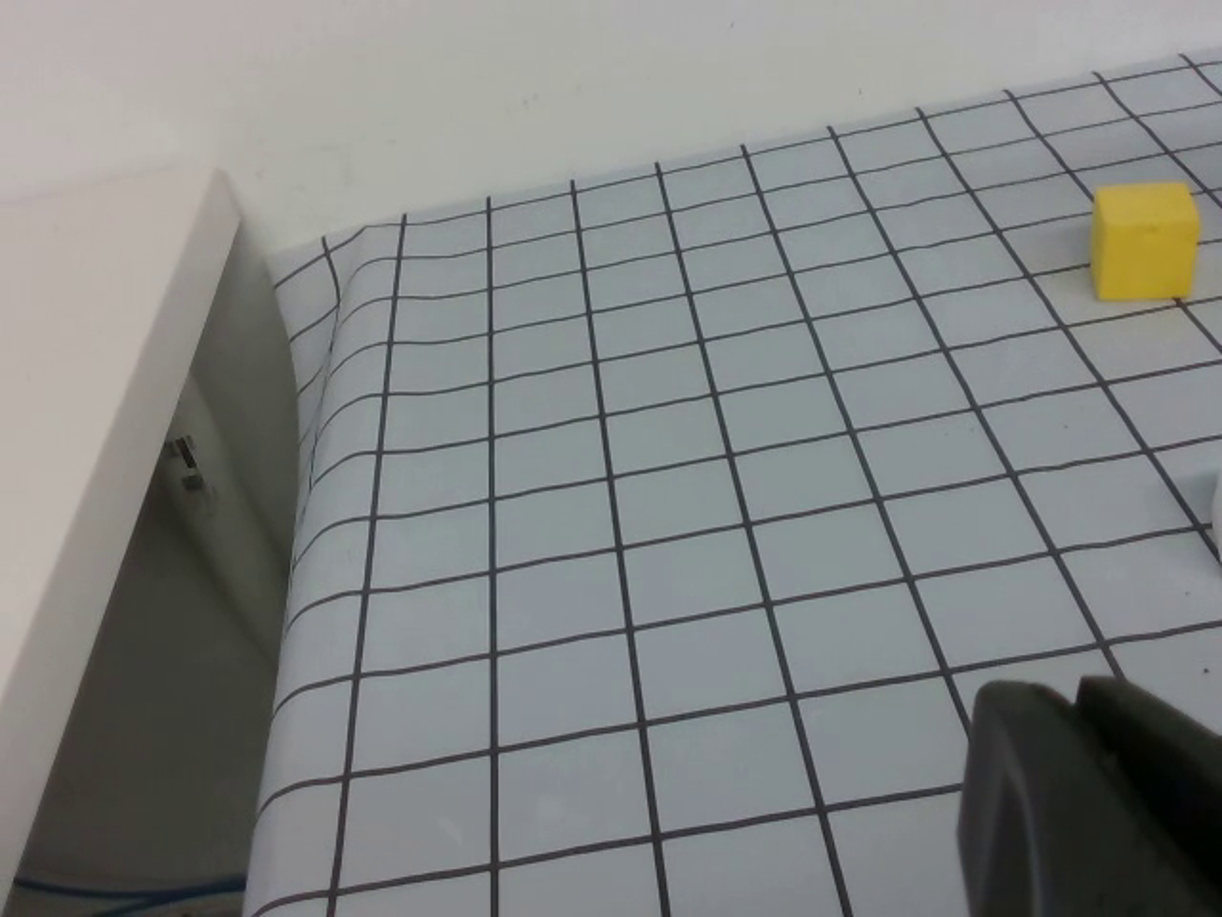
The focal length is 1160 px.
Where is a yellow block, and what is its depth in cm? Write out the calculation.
Pixel: (1148, 224)
Edge pixels: (1145, 184), (1145, 298)
Apparent size = 298 - 184 = 114 px
True size ~ 4.9 cm
Depth = focal length * true size / apparent size = 1160 * 4.9 / 114 = 49.9 cm
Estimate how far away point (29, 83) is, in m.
0.63
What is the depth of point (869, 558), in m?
0.42
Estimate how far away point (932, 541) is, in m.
0.42
